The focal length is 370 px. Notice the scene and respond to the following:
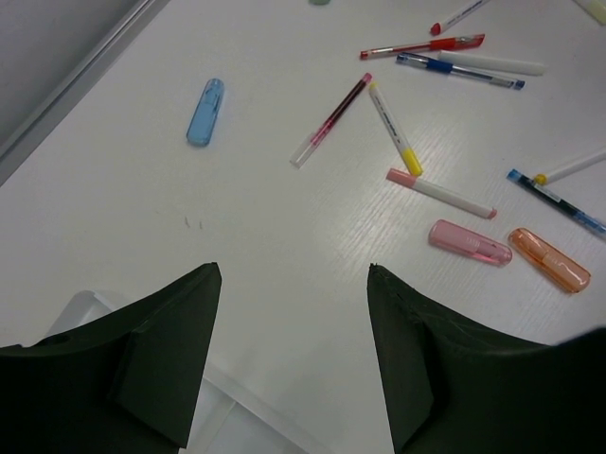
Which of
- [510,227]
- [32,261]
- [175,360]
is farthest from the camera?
[32,261]

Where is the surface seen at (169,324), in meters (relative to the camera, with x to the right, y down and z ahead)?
(-0.036, 0.026, 0.098)

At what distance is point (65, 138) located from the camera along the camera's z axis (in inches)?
17.83

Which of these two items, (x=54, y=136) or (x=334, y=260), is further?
(x=54, y=136)

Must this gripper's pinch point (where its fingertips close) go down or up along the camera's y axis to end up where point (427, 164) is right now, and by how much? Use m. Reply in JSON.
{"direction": "up", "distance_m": 0.090}

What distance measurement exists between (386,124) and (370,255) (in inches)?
6.05

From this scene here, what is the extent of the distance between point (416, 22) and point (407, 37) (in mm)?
24

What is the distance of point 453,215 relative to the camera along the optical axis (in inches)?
15.88

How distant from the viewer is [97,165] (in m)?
0.44

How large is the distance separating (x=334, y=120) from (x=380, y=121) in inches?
2.09

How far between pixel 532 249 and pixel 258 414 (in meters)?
0.32

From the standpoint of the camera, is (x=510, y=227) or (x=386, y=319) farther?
(x=510, y=227)

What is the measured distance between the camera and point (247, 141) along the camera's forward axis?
43.6cm

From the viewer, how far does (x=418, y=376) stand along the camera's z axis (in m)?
0.08

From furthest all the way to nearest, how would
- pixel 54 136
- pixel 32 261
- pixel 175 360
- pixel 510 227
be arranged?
pixel 54 136
pixel 32 261
pixel 510 227
pixel 175 360

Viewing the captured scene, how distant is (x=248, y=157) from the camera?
0.43 m

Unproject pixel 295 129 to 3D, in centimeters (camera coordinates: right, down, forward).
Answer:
(-1.3, -11.5, 43.5)

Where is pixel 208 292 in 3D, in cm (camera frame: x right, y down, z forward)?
(-3.6, 2.4, 13.8)

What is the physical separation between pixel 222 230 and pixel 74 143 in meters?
0.22

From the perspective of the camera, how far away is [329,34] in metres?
0.46

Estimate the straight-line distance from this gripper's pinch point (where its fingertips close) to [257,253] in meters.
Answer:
0.26

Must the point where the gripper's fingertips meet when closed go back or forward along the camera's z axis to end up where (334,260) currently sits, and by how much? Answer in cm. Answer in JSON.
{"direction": "forward", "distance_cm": 25.2}

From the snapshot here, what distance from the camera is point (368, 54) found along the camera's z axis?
0.45 metres

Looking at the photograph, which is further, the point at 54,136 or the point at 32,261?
the point at 54,136

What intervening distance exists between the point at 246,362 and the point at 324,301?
0.337 feet

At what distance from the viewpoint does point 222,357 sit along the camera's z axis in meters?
0.39

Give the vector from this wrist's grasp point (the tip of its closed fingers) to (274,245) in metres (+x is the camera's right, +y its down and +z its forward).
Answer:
(-0.029, 0.001, 0.259)
